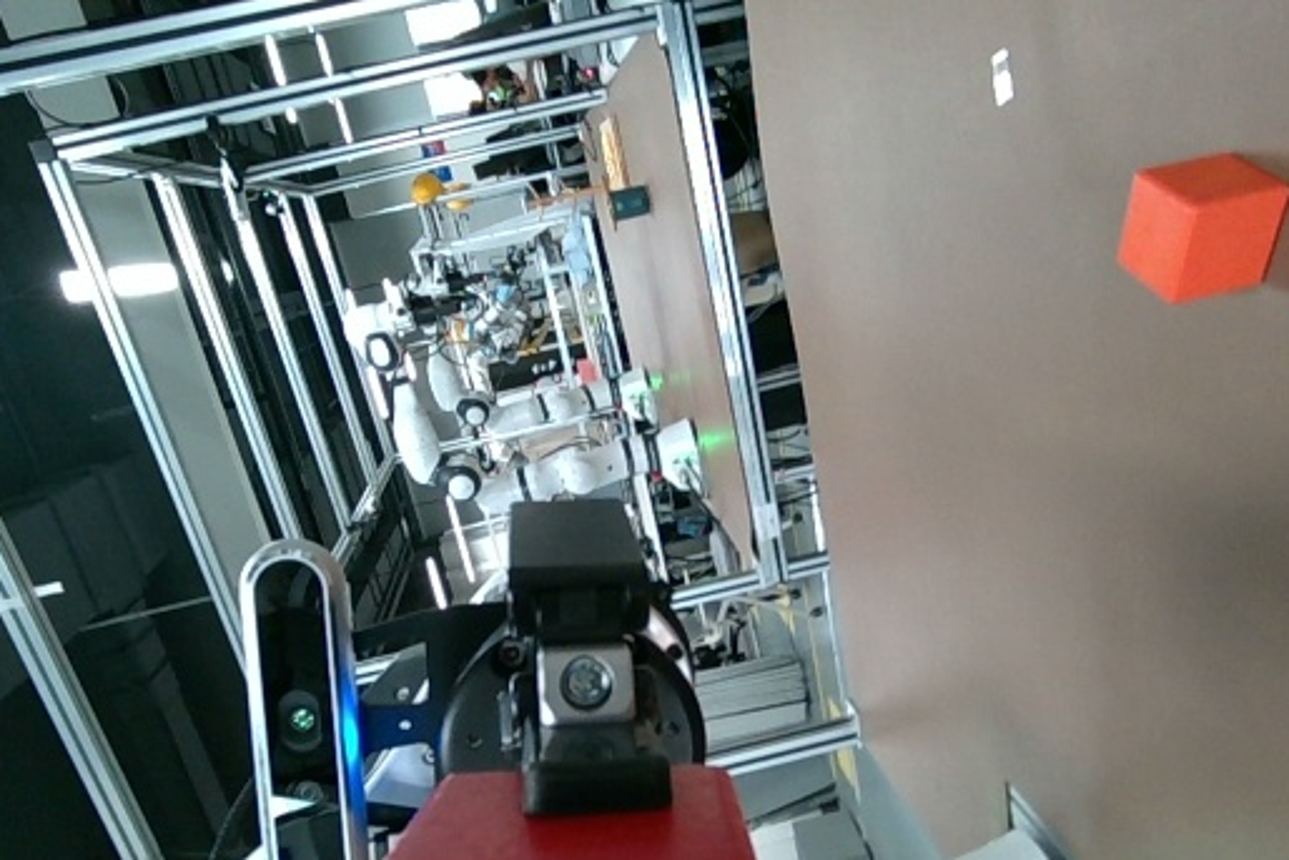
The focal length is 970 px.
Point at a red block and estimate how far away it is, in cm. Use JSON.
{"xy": [1204, 221], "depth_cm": 44.3}
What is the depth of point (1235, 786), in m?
0.60
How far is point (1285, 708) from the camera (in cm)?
53.6
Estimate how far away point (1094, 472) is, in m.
0.68
